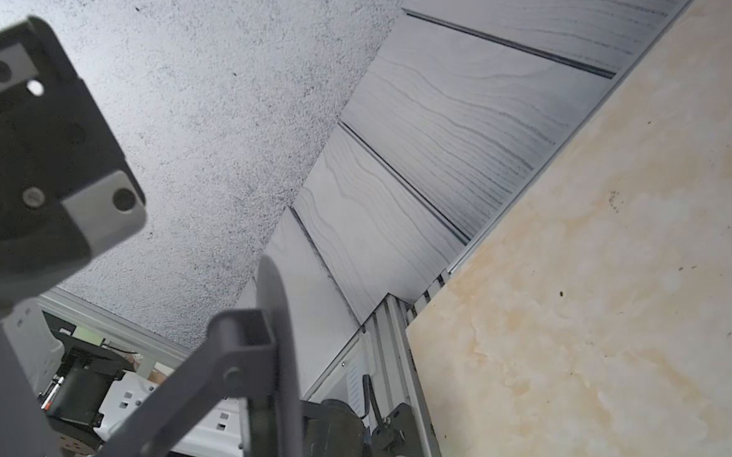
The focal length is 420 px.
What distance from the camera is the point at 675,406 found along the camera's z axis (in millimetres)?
273

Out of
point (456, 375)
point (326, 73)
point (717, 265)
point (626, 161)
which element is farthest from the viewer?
point (326, 73)

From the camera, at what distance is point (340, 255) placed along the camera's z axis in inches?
24.87

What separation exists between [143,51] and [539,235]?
48.1 centimetres

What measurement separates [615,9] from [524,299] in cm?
31.4

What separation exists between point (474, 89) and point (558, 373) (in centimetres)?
33.1

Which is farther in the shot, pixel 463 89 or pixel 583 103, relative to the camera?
pixel 463 89

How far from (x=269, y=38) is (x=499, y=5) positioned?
0.255 metres

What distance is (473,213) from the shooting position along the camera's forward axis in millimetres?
582

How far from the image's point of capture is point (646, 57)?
445 millimetres

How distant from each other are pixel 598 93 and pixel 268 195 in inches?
15.25

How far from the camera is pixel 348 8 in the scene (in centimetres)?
51.9

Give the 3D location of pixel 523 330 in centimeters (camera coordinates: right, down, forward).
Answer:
(13.6, 8.7, 39.2)

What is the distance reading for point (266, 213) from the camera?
0.604 m

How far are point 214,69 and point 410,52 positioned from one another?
0.234 metres

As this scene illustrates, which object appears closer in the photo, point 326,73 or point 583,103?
point 583,103

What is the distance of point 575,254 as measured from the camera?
39.1cm

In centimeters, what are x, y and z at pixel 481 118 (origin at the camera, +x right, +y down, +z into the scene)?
(13.3, -11.8, 56.5)

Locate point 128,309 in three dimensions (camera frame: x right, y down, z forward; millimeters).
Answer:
(-399, 125, 642)

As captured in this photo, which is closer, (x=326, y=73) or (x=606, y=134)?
(x=606, y=134)

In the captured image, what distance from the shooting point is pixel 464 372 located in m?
0.421

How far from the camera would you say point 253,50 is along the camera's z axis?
521mm

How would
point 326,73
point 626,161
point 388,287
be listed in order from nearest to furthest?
point 626,161 < point 326,73 < point 388,287
